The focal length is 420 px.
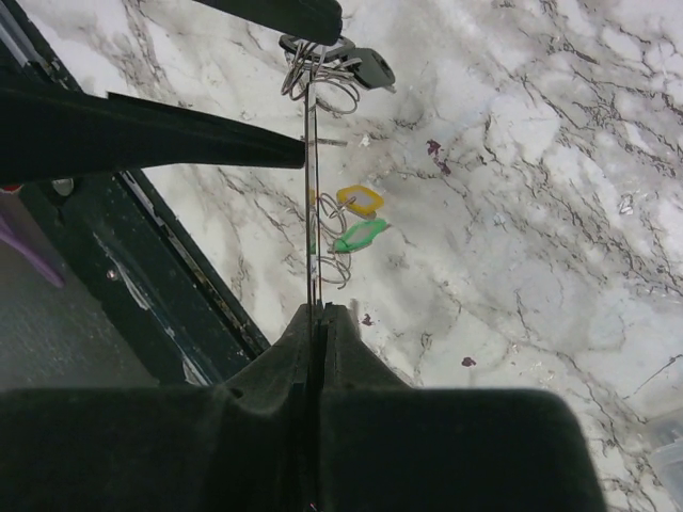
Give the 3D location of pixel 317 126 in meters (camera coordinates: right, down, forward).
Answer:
(-0.019, -0.093, 0.292)

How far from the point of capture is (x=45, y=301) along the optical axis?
1.543 feet

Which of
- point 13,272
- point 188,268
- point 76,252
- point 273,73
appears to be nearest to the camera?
point 273,73

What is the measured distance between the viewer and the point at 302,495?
0.07m

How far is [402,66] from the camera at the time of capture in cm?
26.0

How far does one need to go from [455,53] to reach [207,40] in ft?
0.59

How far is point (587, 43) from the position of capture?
0.22 metres

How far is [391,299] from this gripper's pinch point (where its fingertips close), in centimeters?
16.5

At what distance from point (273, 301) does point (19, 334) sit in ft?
1.26

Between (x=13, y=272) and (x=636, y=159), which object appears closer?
(x=636, y=159)

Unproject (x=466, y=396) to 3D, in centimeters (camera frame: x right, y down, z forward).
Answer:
(0.9, 1.1, 3.2)

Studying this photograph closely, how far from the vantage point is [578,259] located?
253 mm

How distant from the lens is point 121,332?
0.43 metres

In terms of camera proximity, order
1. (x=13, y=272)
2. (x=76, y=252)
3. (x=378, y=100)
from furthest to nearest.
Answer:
(x=13, y=272), (x=76, y=252), (x=378, y=100)

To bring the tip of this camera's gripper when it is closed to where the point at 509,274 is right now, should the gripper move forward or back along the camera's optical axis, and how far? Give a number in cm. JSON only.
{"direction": "forward", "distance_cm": 12.2}

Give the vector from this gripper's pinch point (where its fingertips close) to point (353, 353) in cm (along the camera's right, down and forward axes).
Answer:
(0.8, 0.2, -5.4)

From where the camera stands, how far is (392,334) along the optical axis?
0.32 meters

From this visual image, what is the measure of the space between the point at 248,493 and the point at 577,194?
0.835 feet

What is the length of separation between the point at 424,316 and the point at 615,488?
17.5 cm

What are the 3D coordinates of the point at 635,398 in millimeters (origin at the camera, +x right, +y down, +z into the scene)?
(185, 89, 264)

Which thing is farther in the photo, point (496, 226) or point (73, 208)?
point (73, 208)

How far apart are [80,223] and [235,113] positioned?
0.22 m

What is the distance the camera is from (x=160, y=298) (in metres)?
0.40

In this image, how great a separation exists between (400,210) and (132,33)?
0.26m

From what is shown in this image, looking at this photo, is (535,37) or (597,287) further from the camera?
(597,287)

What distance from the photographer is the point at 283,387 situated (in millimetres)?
75

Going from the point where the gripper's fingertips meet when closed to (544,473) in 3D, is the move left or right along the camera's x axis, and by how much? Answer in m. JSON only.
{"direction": "right", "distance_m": 0.020}
